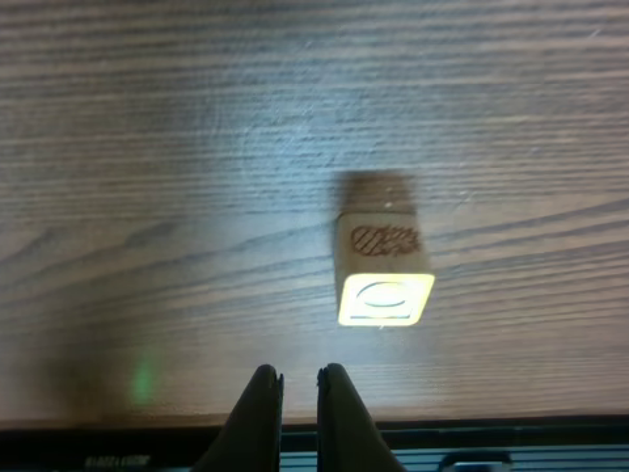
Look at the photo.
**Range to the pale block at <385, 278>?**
14.2 centimetres

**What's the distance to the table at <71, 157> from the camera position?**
13.9 centimetres

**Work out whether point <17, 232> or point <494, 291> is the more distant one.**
Point <494, 291>

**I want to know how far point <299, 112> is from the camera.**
13.1 centimetres

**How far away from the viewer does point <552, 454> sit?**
31.1 centimetres

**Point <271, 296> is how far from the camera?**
19.8 centimetres

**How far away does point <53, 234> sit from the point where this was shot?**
16.4 centimetres

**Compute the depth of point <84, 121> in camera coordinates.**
13.0 centimetres

